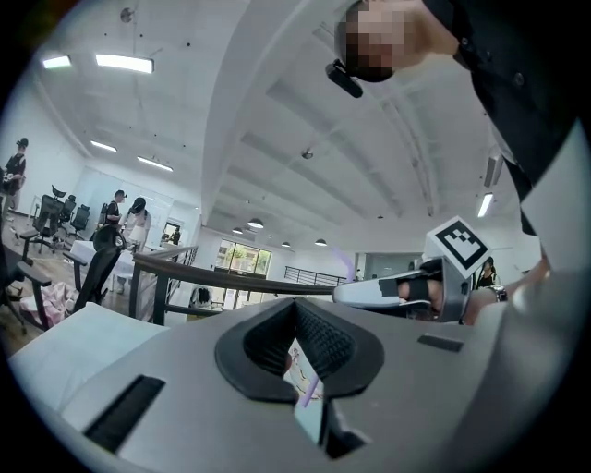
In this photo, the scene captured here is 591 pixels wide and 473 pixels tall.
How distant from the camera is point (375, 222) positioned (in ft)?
18.468

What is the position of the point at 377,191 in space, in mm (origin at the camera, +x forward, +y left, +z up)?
(3793, -2512, 1275)

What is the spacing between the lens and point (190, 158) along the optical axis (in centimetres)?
354.0

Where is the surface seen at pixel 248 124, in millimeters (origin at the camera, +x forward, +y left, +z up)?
(2436, 984, 2333)

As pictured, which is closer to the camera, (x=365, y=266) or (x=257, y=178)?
(x=257, y=178)

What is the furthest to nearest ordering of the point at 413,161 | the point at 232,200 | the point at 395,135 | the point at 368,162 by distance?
the point at 232,200 > the point at 368,162 > the point at 413,161 > the point at 395,135

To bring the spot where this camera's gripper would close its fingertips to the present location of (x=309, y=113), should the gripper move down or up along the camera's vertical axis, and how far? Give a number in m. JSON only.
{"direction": "up", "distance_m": 2.175}

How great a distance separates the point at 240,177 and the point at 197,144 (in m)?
1.713

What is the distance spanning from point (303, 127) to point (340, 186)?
7.556 feet

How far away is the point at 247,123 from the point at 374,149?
275.6cm

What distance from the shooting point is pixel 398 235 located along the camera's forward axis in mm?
4888

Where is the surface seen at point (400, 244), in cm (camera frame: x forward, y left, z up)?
(478.1, -421.8, -44.4)

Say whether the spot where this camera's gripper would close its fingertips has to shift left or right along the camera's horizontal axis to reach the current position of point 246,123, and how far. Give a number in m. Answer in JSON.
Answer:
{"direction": "left", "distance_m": 1.049}

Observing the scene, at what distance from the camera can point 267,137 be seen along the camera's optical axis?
9.105 feet

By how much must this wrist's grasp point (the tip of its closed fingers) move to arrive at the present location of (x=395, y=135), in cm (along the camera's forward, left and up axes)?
(166.1, -171.5, 173.5)

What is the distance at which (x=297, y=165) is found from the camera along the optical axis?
11.899ft

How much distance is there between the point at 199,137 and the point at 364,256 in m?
7.535

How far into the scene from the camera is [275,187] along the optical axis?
190.25 inches

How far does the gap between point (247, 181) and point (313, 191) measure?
2.360 metres

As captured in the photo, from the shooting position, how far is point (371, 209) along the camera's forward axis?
16.973 ft

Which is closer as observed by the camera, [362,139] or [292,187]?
[362,139]

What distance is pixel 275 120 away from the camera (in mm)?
2314

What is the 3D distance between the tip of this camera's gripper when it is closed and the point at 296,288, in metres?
0.968

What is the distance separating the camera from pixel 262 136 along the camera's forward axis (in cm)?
275.7

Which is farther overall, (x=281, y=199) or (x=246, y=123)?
(x=281, y=199)

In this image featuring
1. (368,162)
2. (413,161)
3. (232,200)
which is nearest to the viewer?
(413,161)

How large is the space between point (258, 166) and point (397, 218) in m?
5.712
